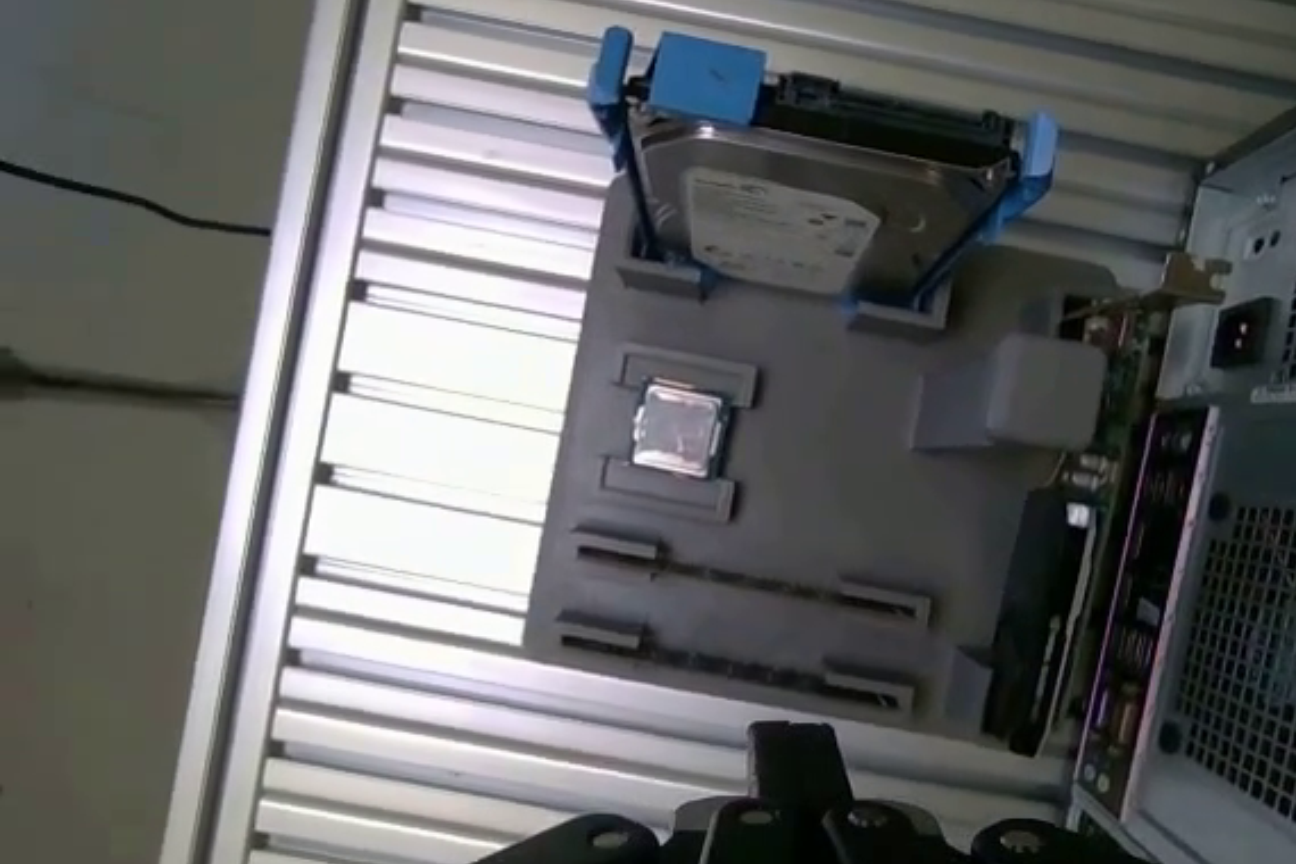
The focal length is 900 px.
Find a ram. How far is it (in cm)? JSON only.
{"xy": [749, 580], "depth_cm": 37.0}
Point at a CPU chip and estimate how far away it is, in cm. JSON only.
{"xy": [678, 428], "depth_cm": 35.9}
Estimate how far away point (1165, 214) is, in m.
0.379
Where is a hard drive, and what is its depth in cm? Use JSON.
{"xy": [783, 217], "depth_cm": 27.5}
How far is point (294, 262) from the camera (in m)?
0.372
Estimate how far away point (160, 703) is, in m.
1.176
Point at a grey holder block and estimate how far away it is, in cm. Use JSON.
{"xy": [819, 485], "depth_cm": 37.1}
